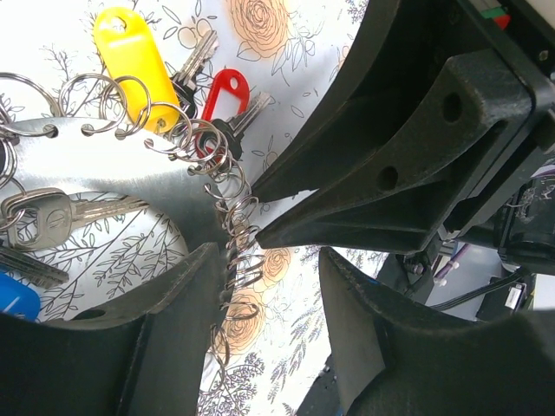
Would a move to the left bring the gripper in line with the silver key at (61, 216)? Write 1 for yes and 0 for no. 1
